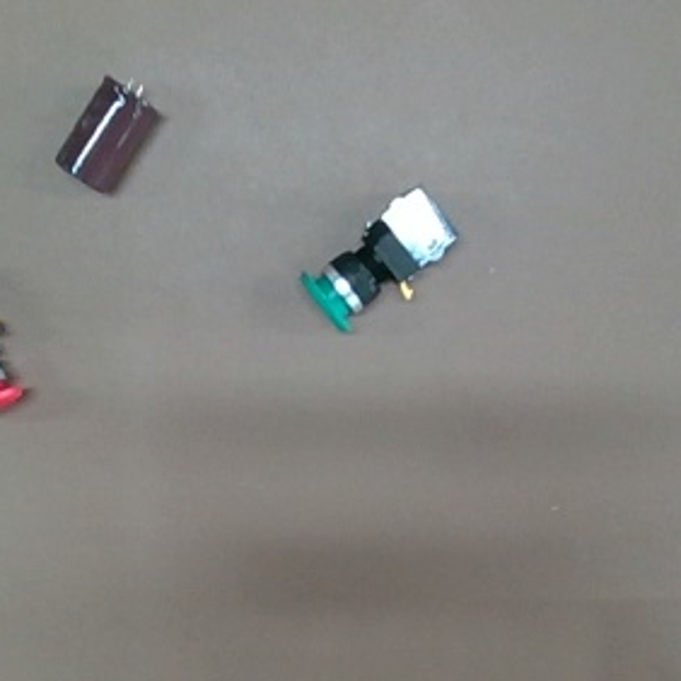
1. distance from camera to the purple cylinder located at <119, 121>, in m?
About 0.46 m.
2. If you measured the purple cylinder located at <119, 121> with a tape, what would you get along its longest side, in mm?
About 54 mm.
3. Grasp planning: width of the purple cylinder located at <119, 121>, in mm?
About 31 mm.
